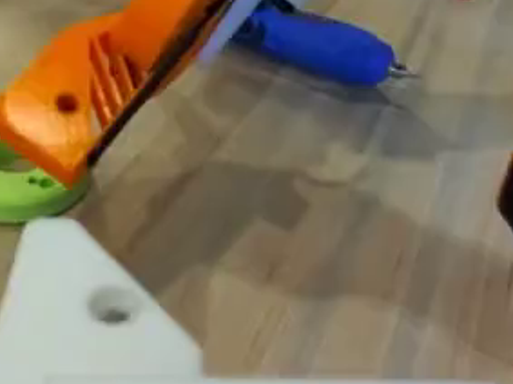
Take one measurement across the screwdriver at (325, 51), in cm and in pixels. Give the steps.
Actual size ≈ 4.6 cm
Edges: (318, 75), (335, 20)
Size in pixels = √((335 − 318)² + (75 − 20)²) = 58 px
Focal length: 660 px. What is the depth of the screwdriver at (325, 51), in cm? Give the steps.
Distance = focal length × actual size / size in pixels = 660 × 4.6 / 58 = 52.3 cm
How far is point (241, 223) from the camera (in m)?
0.405
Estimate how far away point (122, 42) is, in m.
0.252
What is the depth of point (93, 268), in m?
0.141
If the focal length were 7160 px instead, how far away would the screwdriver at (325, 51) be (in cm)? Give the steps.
Distance = focal length × actual size / size in pixels = 7160 × 4.6 / 58 = 567.9 cm
